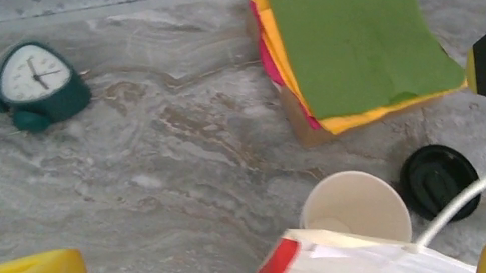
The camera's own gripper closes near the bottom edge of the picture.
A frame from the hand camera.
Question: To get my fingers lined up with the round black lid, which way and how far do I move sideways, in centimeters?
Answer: right: 18.9 cm

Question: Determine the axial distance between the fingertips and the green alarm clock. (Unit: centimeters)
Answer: around 33.7 cm

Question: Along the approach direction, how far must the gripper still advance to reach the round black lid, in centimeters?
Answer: around 32.7 cm

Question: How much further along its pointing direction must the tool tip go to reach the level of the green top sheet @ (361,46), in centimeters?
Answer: around 41.7 cm

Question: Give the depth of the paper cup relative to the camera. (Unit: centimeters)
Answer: around 33.1 cm

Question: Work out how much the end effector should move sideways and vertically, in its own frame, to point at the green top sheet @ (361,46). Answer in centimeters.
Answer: right: 10.4 cm / down: 5.5 cm

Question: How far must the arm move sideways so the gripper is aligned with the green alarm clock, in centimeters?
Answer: left: 26.7 cm

